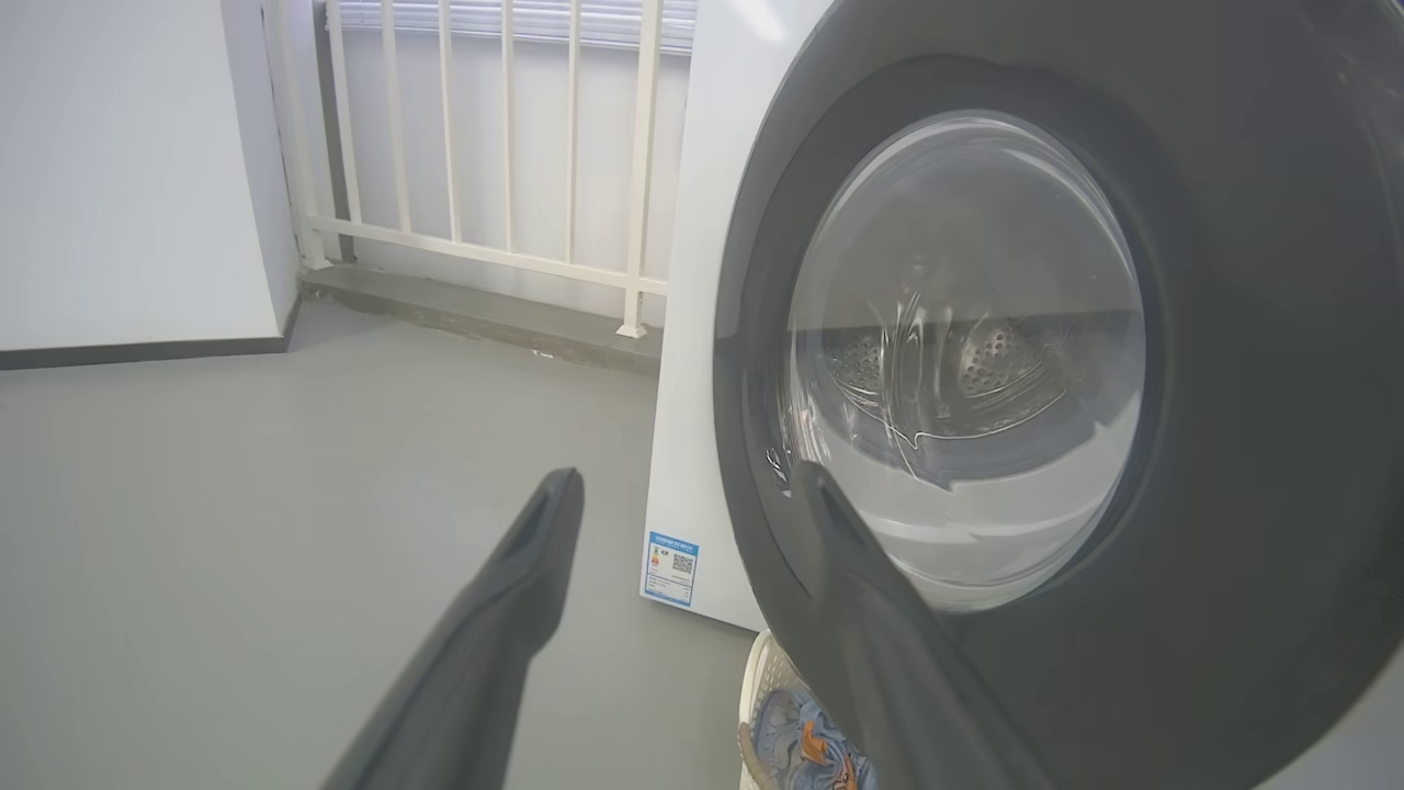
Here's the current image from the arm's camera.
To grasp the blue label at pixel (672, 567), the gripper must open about 7.2 cm.
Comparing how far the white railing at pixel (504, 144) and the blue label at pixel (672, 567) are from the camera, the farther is the white railing.
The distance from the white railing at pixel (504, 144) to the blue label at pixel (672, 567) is 131.7 cm.
